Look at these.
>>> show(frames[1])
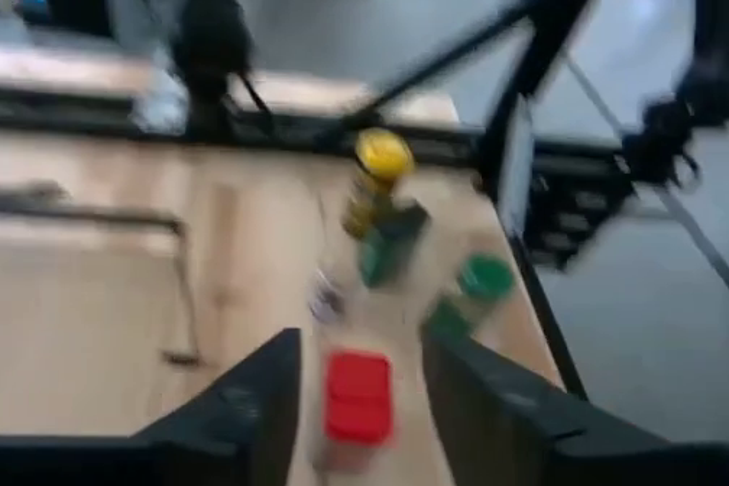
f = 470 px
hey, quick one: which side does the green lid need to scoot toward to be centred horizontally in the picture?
left
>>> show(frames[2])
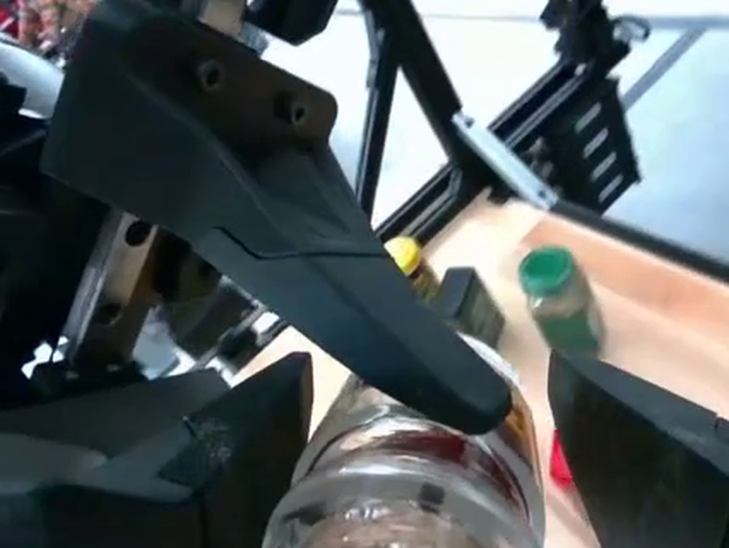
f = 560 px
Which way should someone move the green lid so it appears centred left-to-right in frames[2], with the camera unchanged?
left
